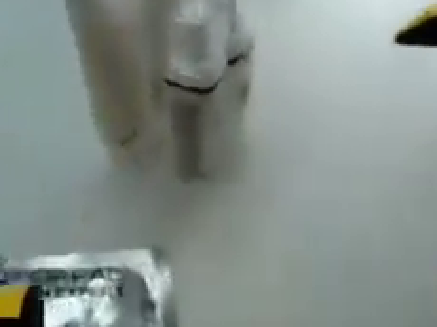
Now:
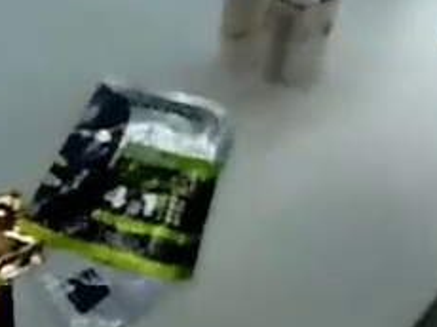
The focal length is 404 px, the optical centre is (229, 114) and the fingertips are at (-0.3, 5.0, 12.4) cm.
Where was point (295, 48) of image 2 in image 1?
[210, 138]
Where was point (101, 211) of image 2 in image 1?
out of view
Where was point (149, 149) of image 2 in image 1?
out of view
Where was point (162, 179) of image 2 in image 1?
out of view
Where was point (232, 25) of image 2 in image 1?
[115, 130]
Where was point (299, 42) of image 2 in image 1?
[213, 131]
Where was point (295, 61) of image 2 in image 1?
[212, 148]
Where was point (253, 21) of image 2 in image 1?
[140, 108]
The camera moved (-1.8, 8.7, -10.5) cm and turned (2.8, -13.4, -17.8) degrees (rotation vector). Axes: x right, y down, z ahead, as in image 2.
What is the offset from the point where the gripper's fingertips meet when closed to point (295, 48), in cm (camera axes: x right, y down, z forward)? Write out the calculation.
In image 1: (210, 138)
Lens distortion: small
With the camera's turn undone = (210, 138) rotated by (-2.8, 13.4, 17.8) degrees = (294, 166)
Shift in y = 166 - 48 = 118 px
Pixels from centre = 166 - 114 = 52 px
Depth = (focal length · move down - pixels from centre · move ahead) / shift = (404 · 8.7 - 52 · (-10.5)) / 118 = (3514.8 - (-546)) / 118 = 4060.8 / 118 = 34.4 cm
Right of the camera = (x - centre x) · depth / focal length = (295 - 229) · 34.4 / 404 = 5.6 cm
Down from the camera = (y - centre y) · depth / focal length = (48 - 114) · 34.4 / 404 = -5.6 cm
Offset = (right, down, depth) - fingertips = (5.6, -5.6, 34.4) - (-0.3, 5.0, 12.4) = (5.9, -10.6, 22.0) cm
Is that point where the fingertips would close? no
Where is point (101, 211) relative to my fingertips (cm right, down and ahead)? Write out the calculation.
In image 1: out of view, so can't triangulate
Depth by eye ≈ 24.1 cm
Right of the camera ≈ -8.1 cm
Down from the camera ≈ 6.2 cm
Offset = (right, down, depth) - fingertips = (-8.1, 6.2, 24.1) - (-0.3, 5.0, 12.4) = (-7.8, 1.2, 11.7) cm
Is that point where the fingertips would close? no
